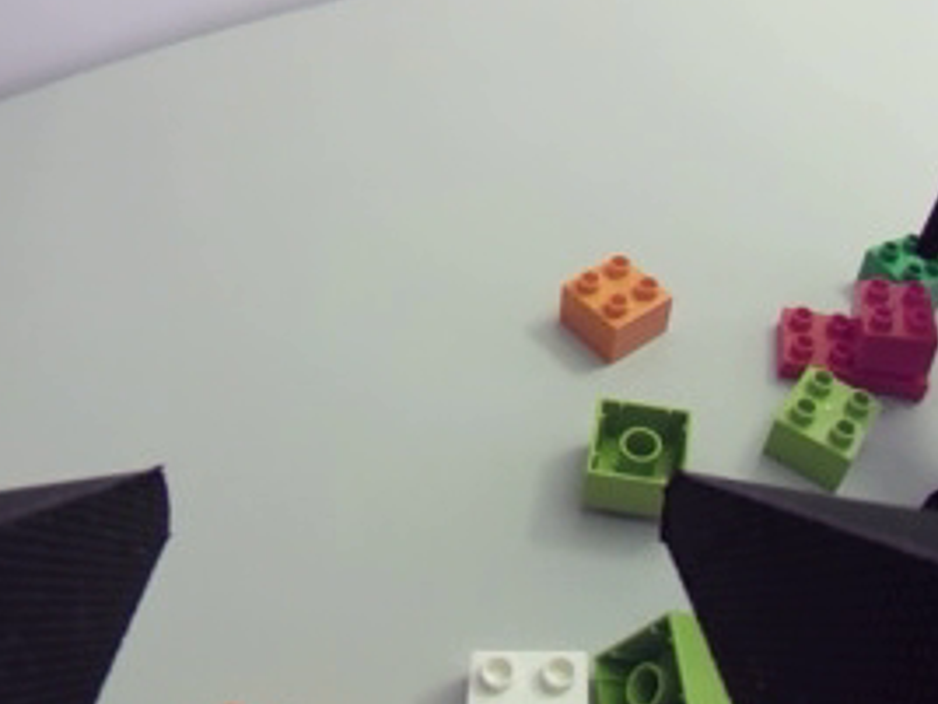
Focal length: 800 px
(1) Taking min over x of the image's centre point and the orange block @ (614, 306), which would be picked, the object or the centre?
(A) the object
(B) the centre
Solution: B
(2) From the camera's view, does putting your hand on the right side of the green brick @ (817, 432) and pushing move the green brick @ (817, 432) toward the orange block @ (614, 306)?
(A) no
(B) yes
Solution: B
